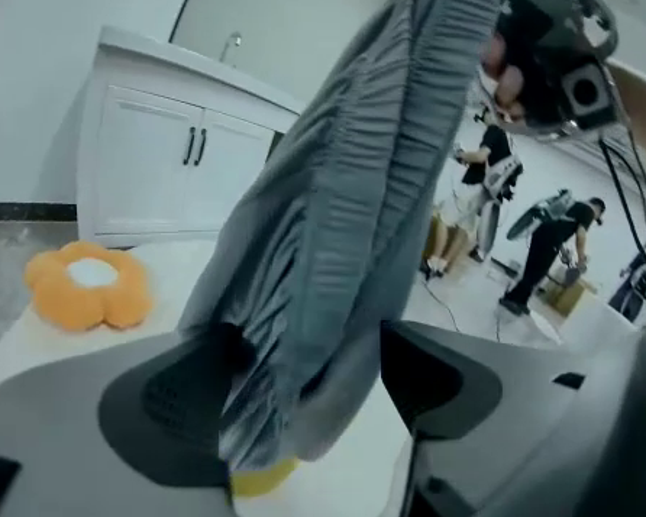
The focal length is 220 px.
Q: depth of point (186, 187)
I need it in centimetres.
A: About 63.2 cm.
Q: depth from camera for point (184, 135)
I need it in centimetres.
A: About 52.1 cm.
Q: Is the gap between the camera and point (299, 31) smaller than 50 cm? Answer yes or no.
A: No.
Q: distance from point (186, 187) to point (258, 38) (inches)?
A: About 40.0 in.
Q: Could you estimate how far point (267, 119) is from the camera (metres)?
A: About 0.678 m.
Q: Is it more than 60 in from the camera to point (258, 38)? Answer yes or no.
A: No.
